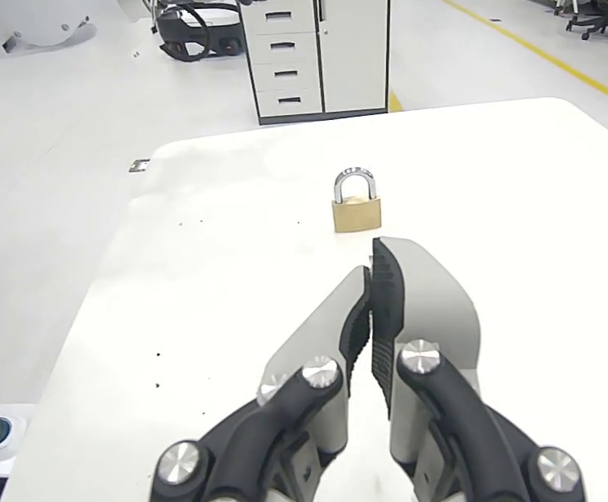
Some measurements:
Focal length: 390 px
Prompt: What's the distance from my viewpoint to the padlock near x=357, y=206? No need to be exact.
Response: 14 inches

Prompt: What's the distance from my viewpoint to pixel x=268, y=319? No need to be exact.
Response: 12 inches

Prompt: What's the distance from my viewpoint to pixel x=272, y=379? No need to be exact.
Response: 3 inches

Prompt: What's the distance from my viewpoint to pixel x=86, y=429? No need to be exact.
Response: 10 inches

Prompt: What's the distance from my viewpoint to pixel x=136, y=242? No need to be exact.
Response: 16 inches

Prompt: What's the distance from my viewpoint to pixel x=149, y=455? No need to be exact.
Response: 9 inches

